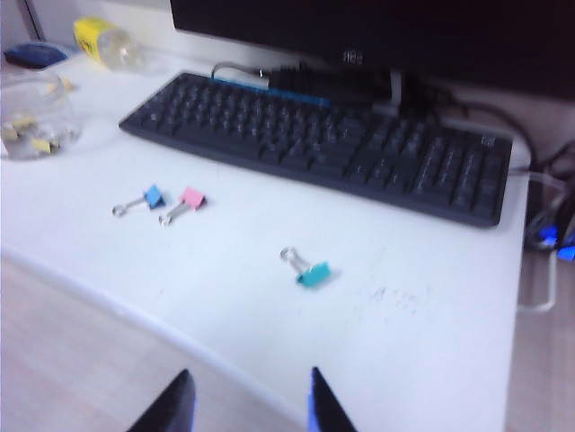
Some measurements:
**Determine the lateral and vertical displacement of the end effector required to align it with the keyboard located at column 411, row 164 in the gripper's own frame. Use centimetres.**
12.6 to the right, 9.6 down

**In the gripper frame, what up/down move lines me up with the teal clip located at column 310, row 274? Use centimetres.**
13.0 down

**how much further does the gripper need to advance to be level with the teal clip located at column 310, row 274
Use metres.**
0.191

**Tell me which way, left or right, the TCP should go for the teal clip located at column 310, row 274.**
right

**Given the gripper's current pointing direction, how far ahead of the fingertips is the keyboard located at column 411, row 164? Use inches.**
13.0

